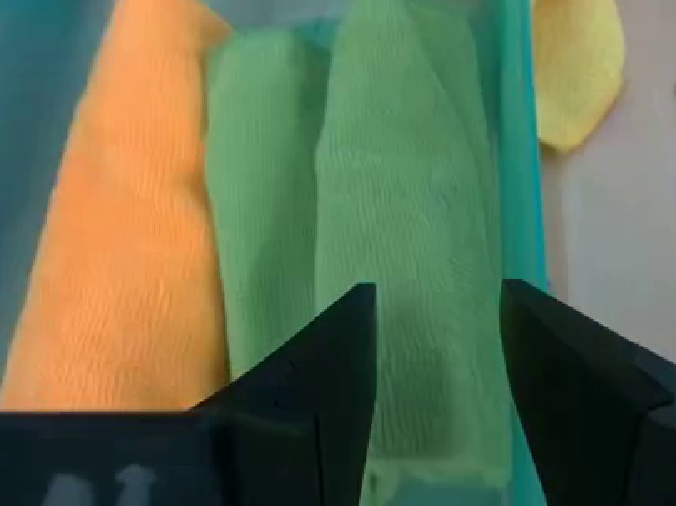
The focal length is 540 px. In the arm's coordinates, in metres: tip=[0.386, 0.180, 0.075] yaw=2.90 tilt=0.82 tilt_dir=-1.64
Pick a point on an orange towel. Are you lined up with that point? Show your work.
Orange towel: at (119, 341)
Where the gripper would land if lowered vertically: (443, 327)
Error right in the picture: about -0.094 m
Error up in the picture: about 0.004 m
Picture right, in the arm's axes = (cos(yaw), sin(yaw)) = (cos(2.90), sin(2.90)) = (-0.971, 0.239)
Picture up, in the arm's axes = (-sin(yaw), cos(yaw)) = (-0.239, -0.971)
Move = error right * picture right + error up * picture up = -0.094 * (-0.971, 0.239) + 0.004 * (-0.239, -0.971) = (0.090, -0.026) m
Target = tip + move = (0.386, 0.180) + (0.090, -0.026) = (0.476, 0.154) m
Length of the move = sqrt(0.090^2 + (-0.026)^2) = 0.094 m
Lined up (within 0.02 m)? 0.094 >= 0.02, so no
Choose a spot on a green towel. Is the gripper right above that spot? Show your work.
Green towel: at (267, 70)
Where the gripper would land if lowered vertically: (443, 327)
Error right in the picture: about -0.052 m
Error up in the picture: about 0.087 m
Picture right, in the arm's axes = (cos(yaw), sin(yaw)) = (cos(2.90), sin(2.90)) = (-0.971, 0.239)
Picture up, in the arm's axes = (-sin(yaw), cos(yaw)) = (-0.239, -0.971)
Move = error right * picture right + error up * picture up = -0.052 * (-0.971, 0.239) + 0.087 * (-0.239, -0.971) = (0.030, -0.097) m
Target = tip + move = (0.386, 0.180) + (0.030, -0.097) = (0.416, 0.083) m
Length of the move = sqrt(0.030^2 + (-0.097)^2) = 0.102 m
Lined up (within 0.02 m)? 0.102 >= 0.02, so no
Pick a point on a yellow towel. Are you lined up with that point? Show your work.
Yellow towel: at (578, 40)
Where the gripper would land if lowered vertically: (443, 327)
Error right in the picture: about 0.055 m
Error up in the picture: about 0.121 m
Picture right, in the arm's axes = (cos(yaw), sin(yaw)) = (cos(2.90), sin(2.90)) = (-0.971, 0.239)
Picture up, in the arm's axes = (-sin(yaw), cos(yaw)) = (-0.239, -0.971)
Move = error right * picture right + error up * picture up = 0.055 * (-0.971, 0.239) + 0.121 * (-0.239, -0.971) = (-0.082, -0.104) m
Target = tip + move = (0.386, 0.180) + (-0.082, -0.104) = (0.304, 0.076) m
Length of the move = sqrt((-0.082)^2 + (-0.104)^2) = 0.132 m
Lined up (within 0.02 m)? 0.132 >= 0.02, so no
